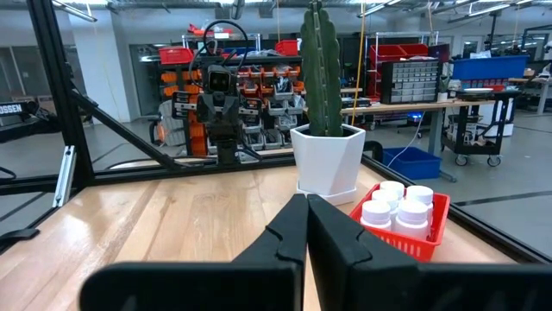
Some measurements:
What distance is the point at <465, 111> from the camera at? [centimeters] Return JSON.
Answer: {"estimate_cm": 294.0}
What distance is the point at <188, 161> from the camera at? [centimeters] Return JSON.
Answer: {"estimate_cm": 80.4}
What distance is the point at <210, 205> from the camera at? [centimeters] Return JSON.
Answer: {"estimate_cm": 56.1}
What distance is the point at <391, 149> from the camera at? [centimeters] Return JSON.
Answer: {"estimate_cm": 310.3}
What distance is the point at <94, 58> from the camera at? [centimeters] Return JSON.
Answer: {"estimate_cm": 481.6}
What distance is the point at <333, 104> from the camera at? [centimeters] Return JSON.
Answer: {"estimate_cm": 50.8}
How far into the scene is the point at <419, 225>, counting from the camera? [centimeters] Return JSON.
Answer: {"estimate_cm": 36.3}
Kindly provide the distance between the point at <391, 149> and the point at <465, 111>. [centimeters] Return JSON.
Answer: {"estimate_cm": 84.1}
